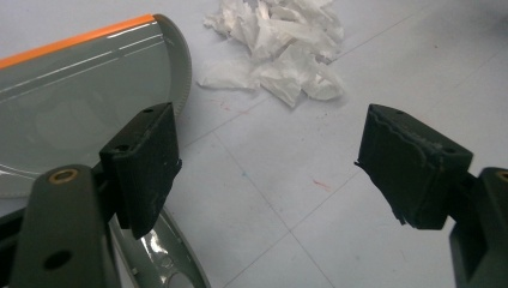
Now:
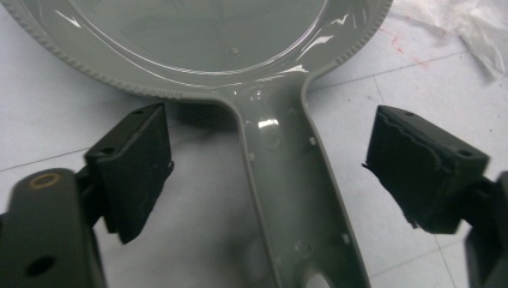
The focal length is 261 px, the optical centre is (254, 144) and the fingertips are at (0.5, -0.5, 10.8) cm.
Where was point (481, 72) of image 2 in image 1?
[285, 105]
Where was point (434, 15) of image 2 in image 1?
[241, 81]
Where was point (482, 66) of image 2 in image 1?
[284, 102]
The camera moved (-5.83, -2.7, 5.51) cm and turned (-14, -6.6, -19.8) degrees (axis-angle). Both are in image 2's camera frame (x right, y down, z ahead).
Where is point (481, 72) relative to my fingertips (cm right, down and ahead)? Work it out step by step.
In image 1: (285, 105)
Lens distortion: small
Corrected for the turn = (285, 105) rotated by (14, 6.6, 19.8) degrees = (343, 55)
Disparity in x = 343 - 481 = -138 px
Pixels from centre = 343 - 254 = 89 px
Depth = (focal length × move right - pixels from centre × move ahead) / disparity = (261 × (-5.83) - 89 × 5.51) / (-138) = (-1521.63 - 490.39) / (-138) = -2012.02 / (-138) = 14.6 cm
Right of the camera = (x - centre x) × depth / focal length = (481 - 254) × 14.6 / 261 = 12.7 cm
Down from the camera = (y - centre y) × depth / focal length = (72 - 144) × 14.6 / 261 = -4.0 cm
Offset = (right, down, depth) - fingertips = (12.7, -4.0, 14.6) - (0.5, -0.5, 10.8) = (12.2, -3.5, 3.8) cm
Between the fingers? no
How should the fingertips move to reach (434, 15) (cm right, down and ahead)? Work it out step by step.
In image 1: (241, 81)
Lens distortion: small
Corrected for the turn = (241, 81) rotated by (14, 6.6, 19.8) degrees = (307, 13)
Disparity in x = 307 - 434 = -127 px
Pixels from centre = 307 - 254 = 53 px
Depth = (focal length × move right - pixels from centre × move ahead) / disparity = (261 × (-5.83) - 53 × 5.51) / (-127) = (-1521.63 - 292.03) / (-127) = -1813.66 / (-127) = 14.3 cm
Right of the camera ≈ 10.0 cm
Down from the camera ≈ -7.2 cm
Offset = (right, down, depth) - fingertips = (10.0, -7.2, 14.3) - (0.5, -0.5, 10.8) = (9.5, -6.7, 3.5) cm
Between the fingers? no
